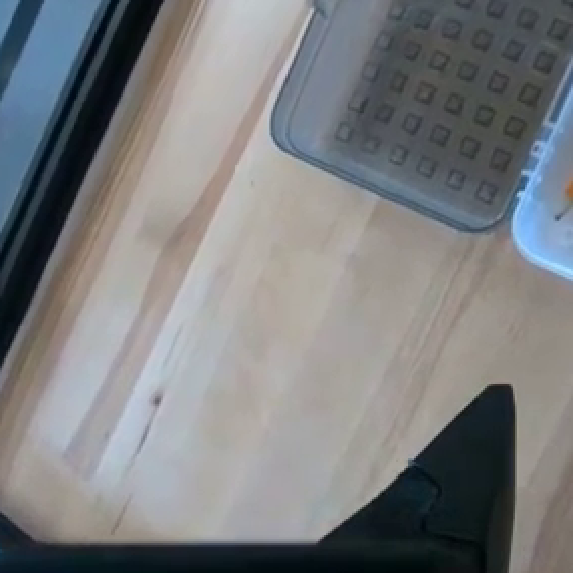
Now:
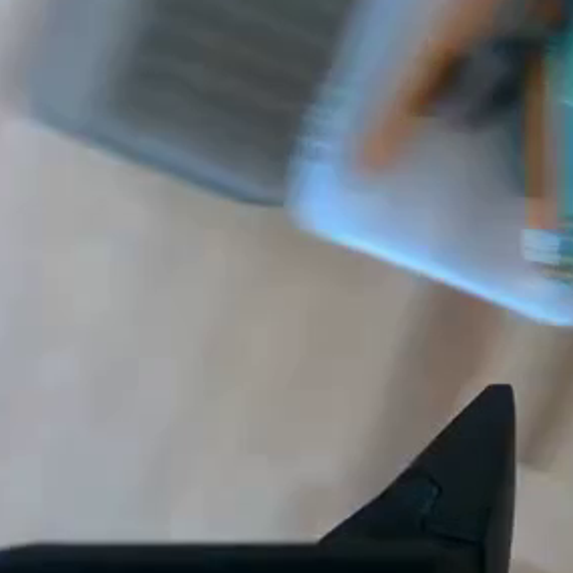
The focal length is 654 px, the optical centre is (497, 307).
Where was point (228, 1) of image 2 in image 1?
[451, 43]
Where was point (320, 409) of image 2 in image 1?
hidden
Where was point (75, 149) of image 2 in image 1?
[311, 177]
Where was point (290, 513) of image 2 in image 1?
hidden
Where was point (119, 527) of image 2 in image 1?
[324, 519]
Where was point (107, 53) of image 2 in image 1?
[345, 92]
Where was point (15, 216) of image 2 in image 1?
[258, 234]
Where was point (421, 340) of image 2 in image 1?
out of view
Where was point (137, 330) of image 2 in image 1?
[352, 340]
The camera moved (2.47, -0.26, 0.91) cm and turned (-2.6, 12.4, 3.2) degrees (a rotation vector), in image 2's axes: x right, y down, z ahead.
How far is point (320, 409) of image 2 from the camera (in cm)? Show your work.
Same point in image 1: hidden, so can't triangulate
Depth ≈ 30.3 cm
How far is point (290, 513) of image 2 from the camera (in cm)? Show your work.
Same point in image 1: hidden, so can't triangulate
Depth ≈ 30.4 cm
